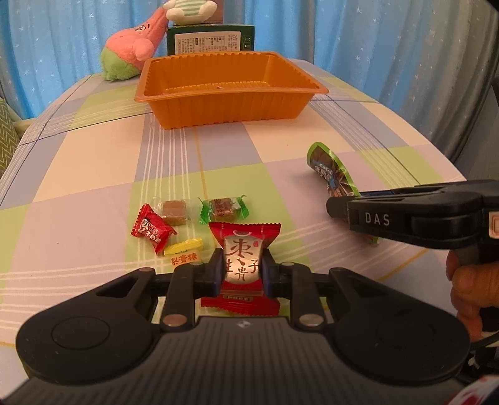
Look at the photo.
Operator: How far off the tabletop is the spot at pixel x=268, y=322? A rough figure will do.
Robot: 4 inches
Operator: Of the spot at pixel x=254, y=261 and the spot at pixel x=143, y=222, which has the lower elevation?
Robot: The spot at pixel x=143, y=222
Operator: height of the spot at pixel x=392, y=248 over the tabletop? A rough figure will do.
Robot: 0 inches
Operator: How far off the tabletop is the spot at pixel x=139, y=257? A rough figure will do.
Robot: 0 inches
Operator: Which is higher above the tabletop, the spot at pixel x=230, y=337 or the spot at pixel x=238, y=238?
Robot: The spot at pixel x=230, y=337
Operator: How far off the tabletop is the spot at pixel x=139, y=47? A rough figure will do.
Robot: 3 inches
